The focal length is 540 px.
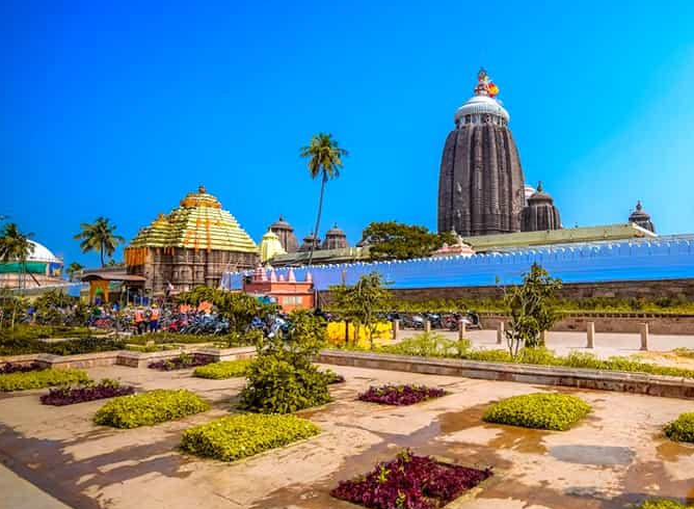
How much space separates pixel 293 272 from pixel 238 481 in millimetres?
40450

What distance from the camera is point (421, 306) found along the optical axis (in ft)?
114

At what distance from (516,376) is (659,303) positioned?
19.2 m

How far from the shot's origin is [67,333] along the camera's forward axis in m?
23.7

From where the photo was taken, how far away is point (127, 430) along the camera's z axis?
745cm

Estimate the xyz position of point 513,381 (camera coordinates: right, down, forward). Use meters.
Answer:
(3.32, 2.53, 10.83)

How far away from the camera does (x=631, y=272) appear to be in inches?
1159

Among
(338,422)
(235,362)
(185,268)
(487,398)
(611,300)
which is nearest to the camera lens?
(338,422)

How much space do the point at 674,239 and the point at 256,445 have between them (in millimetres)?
31910

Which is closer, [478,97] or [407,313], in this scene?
[407,313]

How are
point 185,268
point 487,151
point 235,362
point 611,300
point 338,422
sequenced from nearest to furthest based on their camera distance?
point 338,422 < point 235,362 < point 611,300 < point 185,268 < point 487,151

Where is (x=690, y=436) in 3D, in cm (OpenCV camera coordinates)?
(400, 212, 631)

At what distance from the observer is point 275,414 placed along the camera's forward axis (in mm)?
7568

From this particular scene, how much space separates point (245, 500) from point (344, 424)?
2807 millimetres

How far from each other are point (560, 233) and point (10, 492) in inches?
2274

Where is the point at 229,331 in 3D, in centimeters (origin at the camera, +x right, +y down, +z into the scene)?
(-420, 276, 1949)

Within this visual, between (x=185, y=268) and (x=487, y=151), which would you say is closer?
(x=185, y=268)

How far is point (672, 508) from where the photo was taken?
419 cm

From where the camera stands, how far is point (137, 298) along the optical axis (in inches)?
2321

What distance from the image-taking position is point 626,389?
9439mm

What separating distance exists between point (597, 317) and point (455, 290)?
36.2ft

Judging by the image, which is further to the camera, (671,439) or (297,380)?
(297,380)

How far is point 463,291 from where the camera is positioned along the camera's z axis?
3419cm
